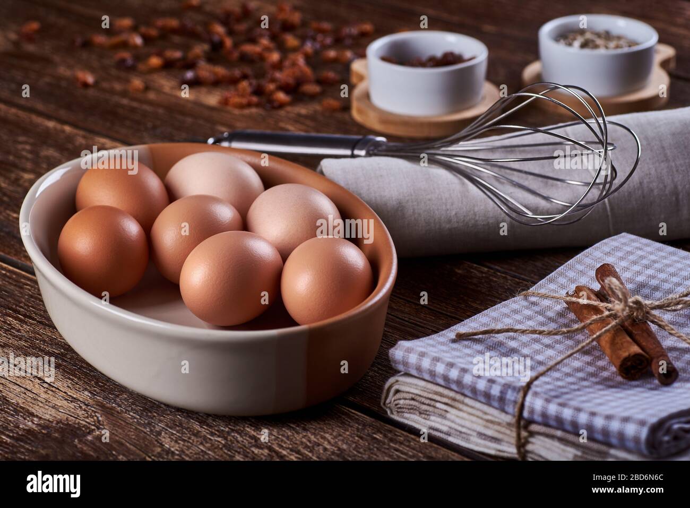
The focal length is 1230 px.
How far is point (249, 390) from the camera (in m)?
0.586
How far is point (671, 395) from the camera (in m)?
0.572
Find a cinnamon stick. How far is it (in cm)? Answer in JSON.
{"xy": [641, 332], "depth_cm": 60.6}
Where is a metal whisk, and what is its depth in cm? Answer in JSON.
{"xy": [494, 147], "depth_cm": 75.7}
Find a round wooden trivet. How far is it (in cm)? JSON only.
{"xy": [407, 121], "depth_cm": 87.9}
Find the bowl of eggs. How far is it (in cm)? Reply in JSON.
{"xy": [209, 275], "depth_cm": 60.5}
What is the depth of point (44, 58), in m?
1.034
